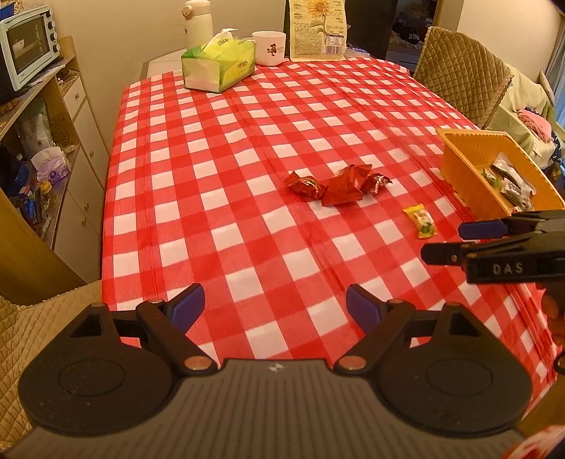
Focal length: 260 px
distance the point at (146, 170) and the point at (78, 390)
Give it in cm. Digits only.
Answer: 32.9
Which one is closer to the lens, the point at (418, 154) or the point at (232, 52), in this image?
Answer: point at (418, 154)
Which has the larger distance to the camera, the point at (393, 51) or the point at (144, 241)?
Answer: point at (393, 51)
Report the depth value at the point at (78, 390). Give it in cm. Digits only.
Answer: 3.9
The point at (342, 319) is it farther from camera than the point at (146, 170)? (Y/N)
Answer: N
How far is the point at (144, 241) from the point at (232, 52)? Give it in cm. Digits only.
Answer: 40.5
